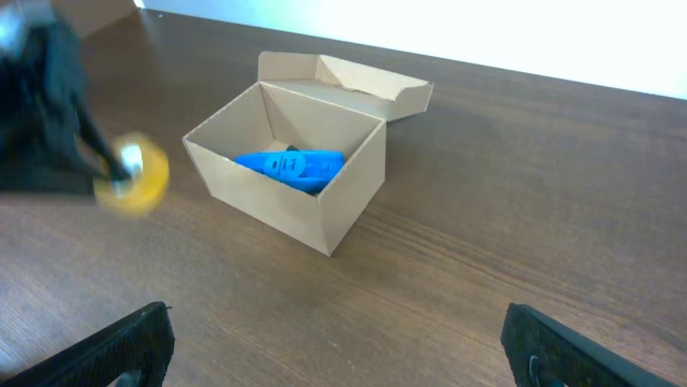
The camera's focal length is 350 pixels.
Camera view: the yellow tape roll left or right of the gripper? -> left
What's the remaining forward stroke to the yellow tape roll in metres? A rough figure will do. -> roughly 0.17 meters
